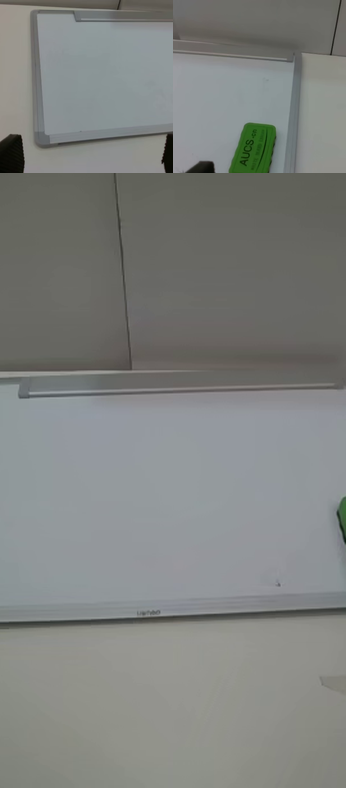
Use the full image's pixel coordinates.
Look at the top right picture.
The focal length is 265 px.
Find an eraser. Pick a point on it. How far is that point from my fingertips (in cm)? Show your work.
Where the fingertips would meet: at (303, 171), depth ~ 12.0 cm
Eraser: at (253, 153), depth ~ 42.3 cm
Forward = object depth - fingertip depth = 42.3 - 12.0 = 30.3 cm
Right of the fingertips ~ -7.3 cm
Down from the fingertips ~ 4.7 cm
Distance = sqrt(forward**2 + right**2 + down**2) = sqrt(30.3**2 + (-7.3)**2 + 4.7**2) = 31.5 cm
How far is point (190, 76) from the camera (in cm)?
58.5
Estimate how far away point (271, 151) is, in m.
0.433
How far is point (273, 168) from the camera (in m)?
0.436
